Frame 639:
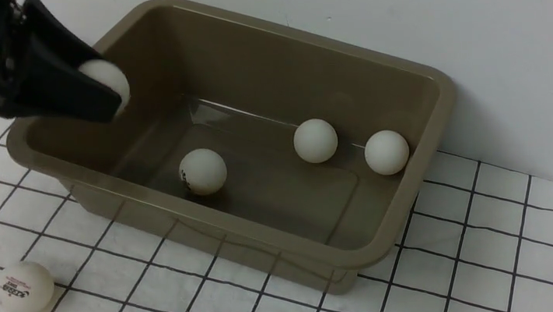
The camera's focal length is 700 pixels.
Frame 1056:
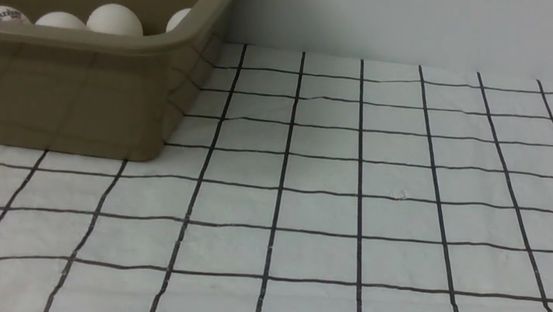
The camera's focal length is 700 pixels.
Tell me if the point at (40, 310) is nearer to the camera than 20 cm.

no

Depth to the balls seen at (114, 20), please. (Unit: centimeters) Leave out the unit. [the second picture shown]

54.2

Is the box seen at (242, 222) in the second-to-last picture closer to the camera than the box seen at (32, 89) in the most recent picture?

no

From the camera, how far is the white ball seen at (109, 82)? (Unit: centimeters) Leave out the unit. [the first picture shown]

49.6

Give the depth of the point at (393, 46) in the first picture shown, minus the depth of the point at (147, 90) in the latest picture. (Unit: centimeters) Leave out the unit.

21.3

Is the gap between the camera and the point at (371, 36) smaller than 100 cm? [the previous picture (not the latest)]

yes

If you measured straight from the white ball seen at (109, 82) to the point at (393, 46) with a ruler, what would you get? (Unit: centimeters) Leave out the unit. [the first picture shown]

24.9

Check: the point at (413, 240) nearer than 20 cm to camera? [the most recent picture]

no

